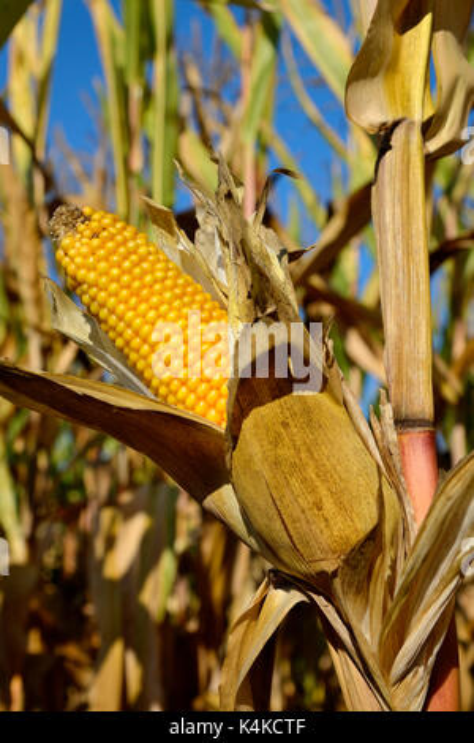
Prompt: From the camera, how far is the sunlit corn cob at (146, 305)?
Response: Its depth is about 54.8cm.

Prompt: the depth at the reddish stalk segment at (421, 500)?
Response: Close to 49.9cm.

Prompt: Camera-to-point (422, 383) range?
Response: Roughly 50.4cm.

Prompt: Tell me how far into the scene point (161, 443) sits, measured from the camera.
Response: I'd estimate 52.1cm.

